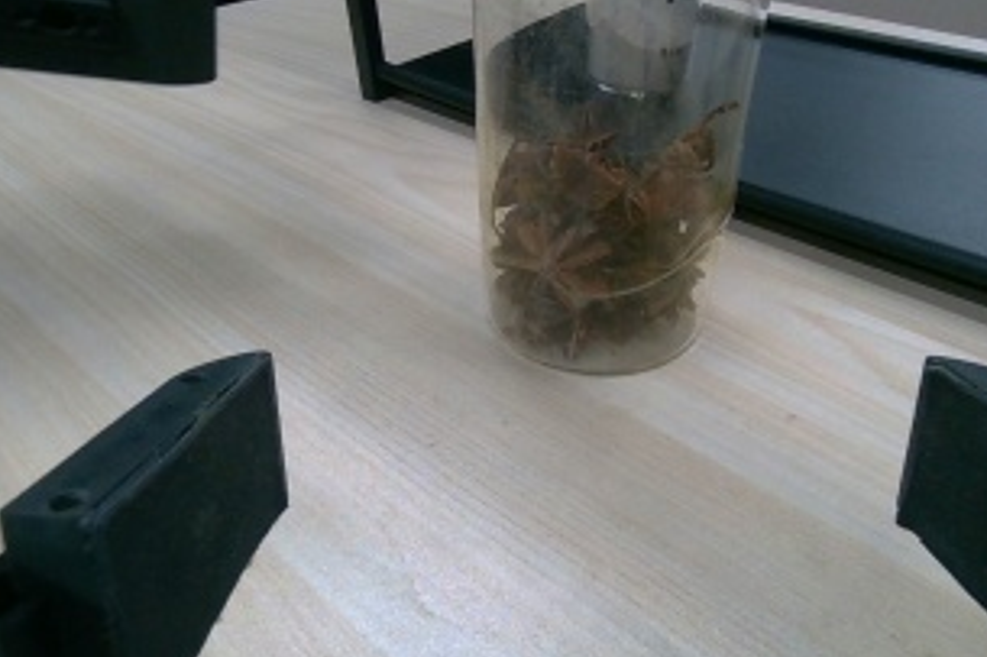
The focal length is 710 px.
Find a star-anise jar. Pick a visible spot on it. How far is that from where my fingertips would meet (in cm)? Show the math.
Where the fingertips would meet: pixel (579, 374), depth ≈ 11.2 cm
Star-anise jar: pixel (616, 33), depth ≈ 14.4 cm
Forward = object depth - fingertip depth = 14.4 - 11.2 = 3.2 cm
Right of the fingertips ≈ 1.0 cm
Down from the fingertips ≈ -6.8 cm
Total distance = √(forward² + right² + down²) = √(3.2² + 1.0² + (-6.8)²) = 7.6 cm
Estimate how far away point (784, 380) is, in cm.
18.6
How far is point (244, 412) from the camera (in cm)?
8.1
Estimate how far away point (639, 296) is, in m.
0.175
